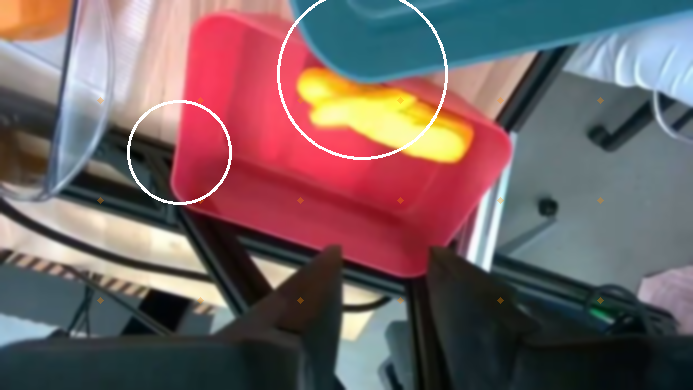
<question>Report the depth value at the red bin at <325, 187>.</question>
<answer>314 mm</answer>
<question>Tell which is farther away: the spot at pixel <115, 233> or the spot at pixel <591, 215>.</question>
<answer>The spot at pixel <591, 215></answer>
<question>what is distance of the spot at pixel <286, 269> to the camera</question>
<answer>316 mm</answer>
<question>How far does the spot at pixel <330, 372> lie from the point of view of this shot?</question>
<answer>83 mm</answer>
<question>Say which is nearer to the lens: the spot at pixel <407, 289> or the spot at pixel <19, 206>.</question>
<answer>The spot at pixel <407, 289></answer>
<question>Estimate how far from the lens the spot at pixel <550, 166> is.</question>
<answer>1228 mm</answer>
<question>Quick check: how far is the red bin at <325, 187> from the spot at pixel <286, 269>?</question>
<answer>79 mm</answer>
